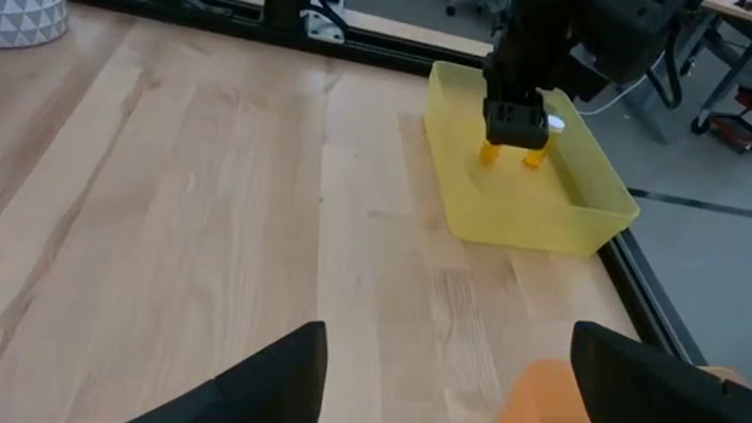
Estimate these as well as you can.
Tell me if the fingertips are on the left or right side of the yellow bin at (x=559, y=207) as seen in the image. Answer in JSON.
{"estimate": "left"}
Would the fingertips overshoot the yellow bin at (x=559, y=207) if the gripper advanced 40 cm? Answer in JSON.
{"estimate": true}
